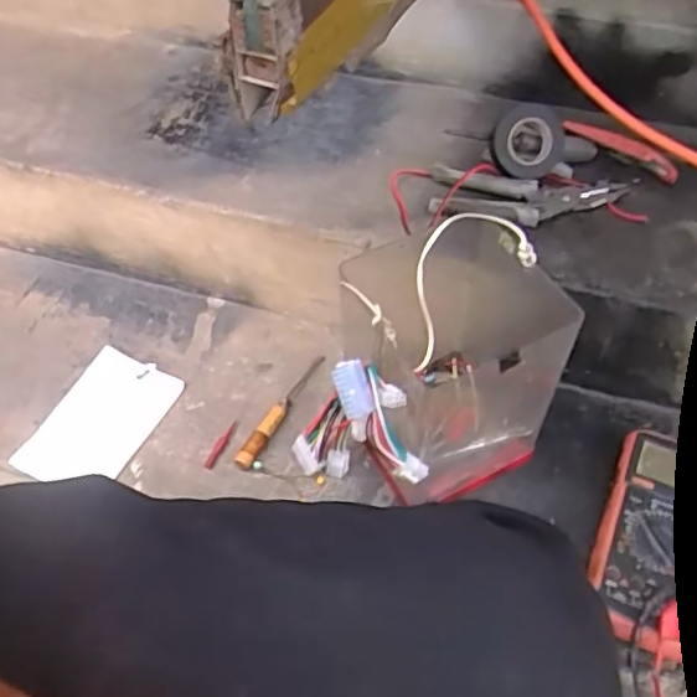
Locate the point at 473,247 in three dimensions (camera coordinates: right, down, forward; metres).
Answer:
(0.109, -0.088, 0.614)

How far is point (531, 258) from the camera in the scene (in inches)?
20.86

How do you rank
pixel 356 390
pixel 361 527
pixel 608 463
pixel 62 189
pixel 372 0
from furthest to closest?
pixel 62 189 → pixel 608 463 → pixel 372 0 → pixel 356 390 → pixel 361 527

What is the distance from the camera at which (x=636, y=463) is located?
0.61 m

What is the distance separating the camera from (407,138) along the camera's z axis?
73.7 cm

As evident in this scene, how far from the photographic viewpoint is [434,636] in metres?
0.25

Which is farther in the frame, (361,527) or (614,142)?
(614,142)

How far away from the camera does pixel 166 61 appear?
86.0 centimetres

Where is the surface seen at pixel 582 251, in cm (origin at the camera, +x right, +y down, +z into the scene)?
(20.8, -8.7, 62.6)

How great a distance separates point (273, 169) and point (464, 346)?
0.26 m

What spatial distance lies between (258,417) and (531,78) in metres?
0.44

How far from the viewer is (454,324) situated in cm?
67.8

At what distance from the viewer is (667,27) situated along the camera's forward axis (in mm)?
662

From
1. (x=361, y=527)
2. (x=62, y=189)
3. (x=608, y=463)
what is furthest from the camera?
(x=62, y=189)

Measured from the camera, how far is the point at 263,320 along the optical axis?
29.74 inches

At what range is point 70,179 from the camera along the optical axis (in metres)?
0.71

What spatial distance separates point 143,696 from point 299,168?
54.3 centimetres

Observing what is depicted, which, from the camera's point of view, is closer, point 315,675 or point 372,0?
point 315,675

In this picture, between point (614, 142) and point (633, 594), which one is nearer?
point (633, 594)

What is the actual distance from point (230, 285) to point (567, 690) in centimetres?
57.3

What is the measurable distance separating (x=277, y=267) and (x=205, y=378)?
135mm

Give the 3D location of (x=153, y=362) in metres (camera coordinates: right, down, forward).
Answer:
(-0.203, 0.015, 0.728)

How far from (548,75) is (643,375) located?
1.029ft
